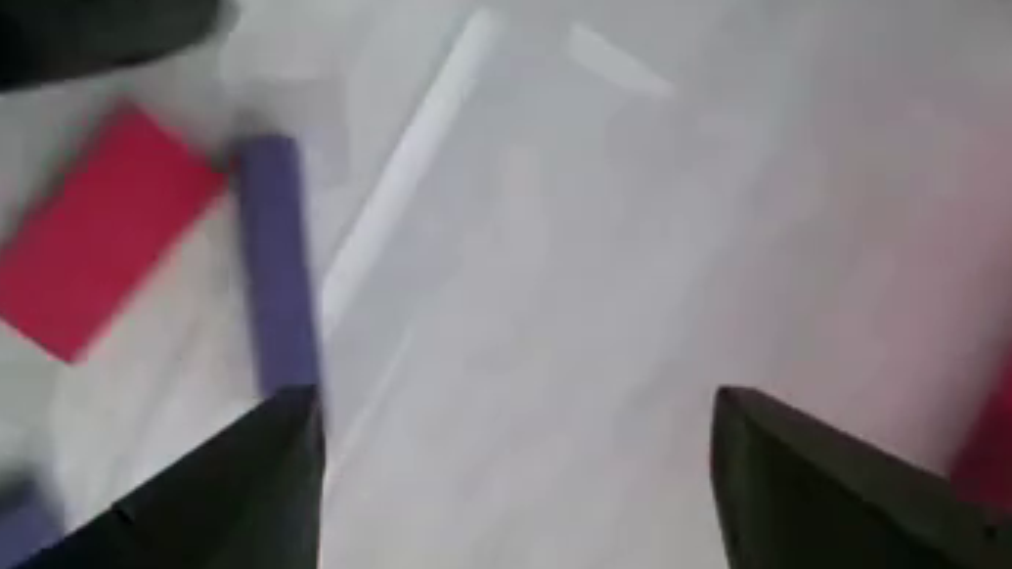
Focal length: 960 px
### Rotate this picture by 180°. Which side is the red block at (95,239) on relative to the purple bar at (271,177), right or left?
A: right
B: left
A

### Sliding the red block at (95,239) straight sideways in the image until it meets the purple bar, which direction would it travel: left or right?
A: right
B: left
A

